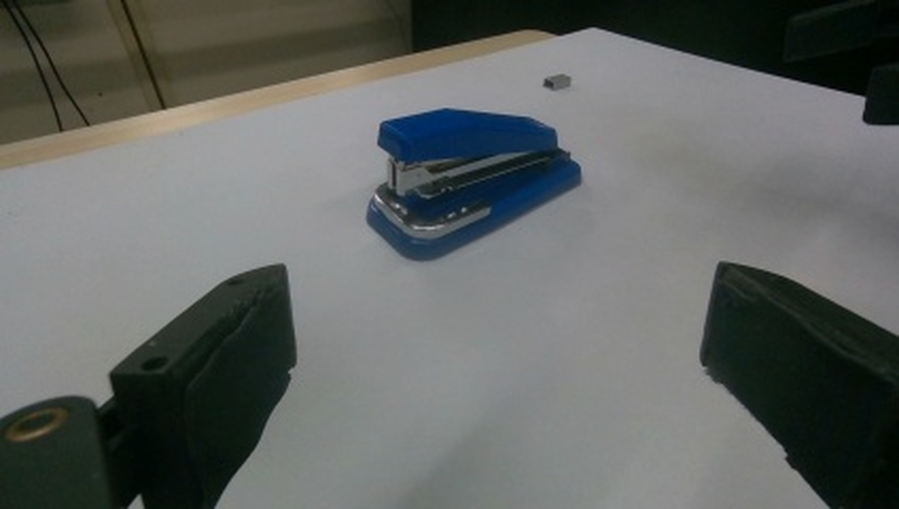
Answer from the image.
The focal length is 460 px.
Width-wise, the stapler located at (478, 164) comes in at 69 mm.
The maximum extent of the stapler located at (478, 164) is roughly 110 mm.
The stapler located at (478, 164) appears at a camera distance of 247 mm.
